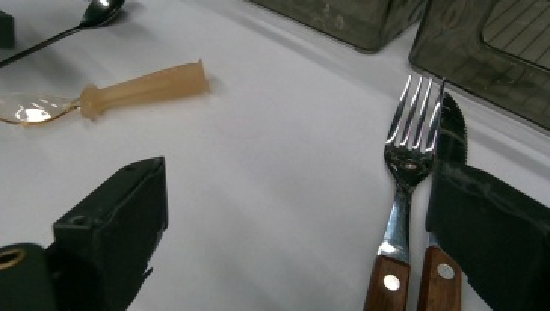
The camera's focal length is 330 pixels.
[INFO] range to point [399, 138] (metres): 0.178
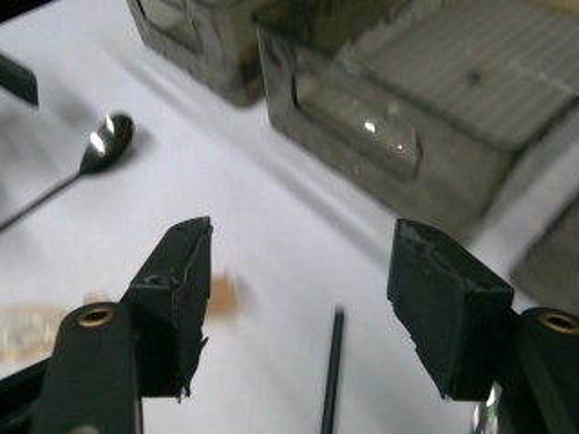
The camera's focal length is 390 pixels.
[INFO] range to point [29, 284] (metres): 0.214
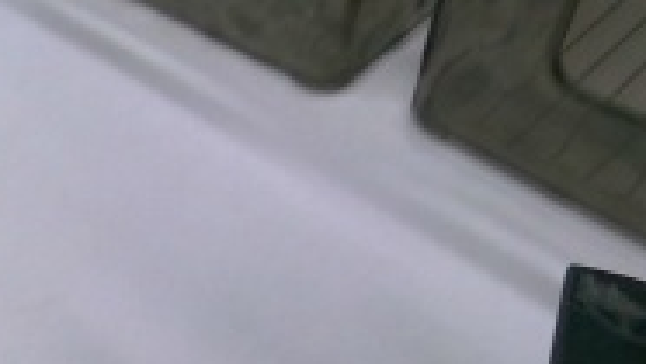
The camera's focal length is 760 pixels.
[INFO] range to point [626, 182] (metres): 0.188
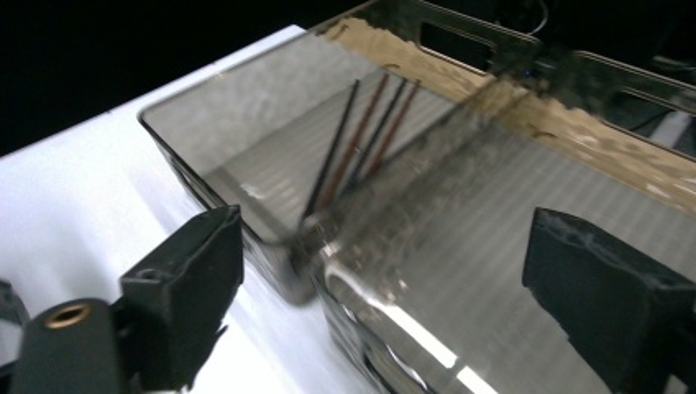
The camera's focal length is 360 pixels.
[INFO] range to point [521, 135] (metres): 0.282
